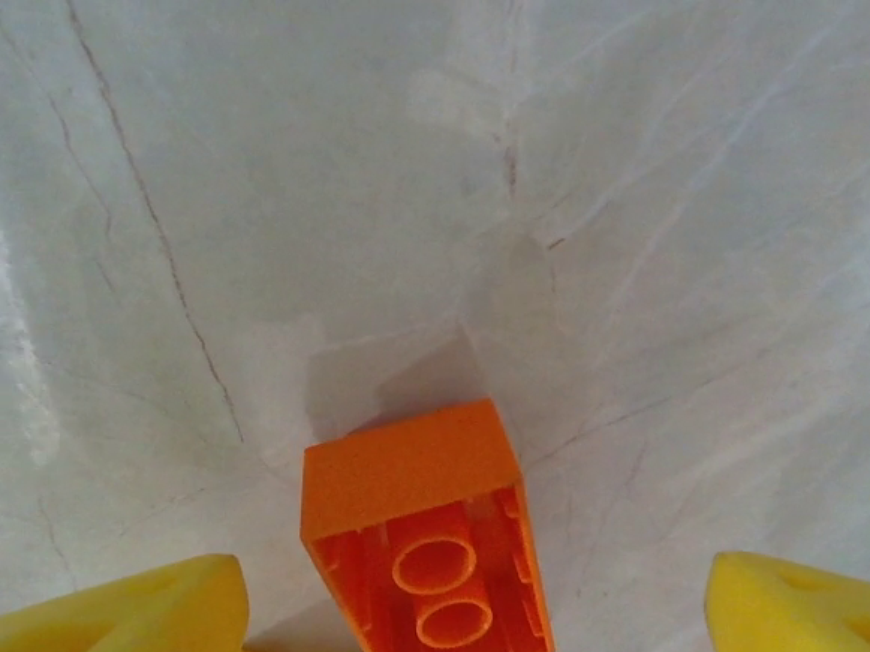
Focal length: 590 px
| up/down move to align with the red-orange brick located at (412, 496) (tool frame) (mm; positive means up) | +18 |
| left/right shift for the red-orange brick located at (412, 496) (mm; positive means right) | -9 |
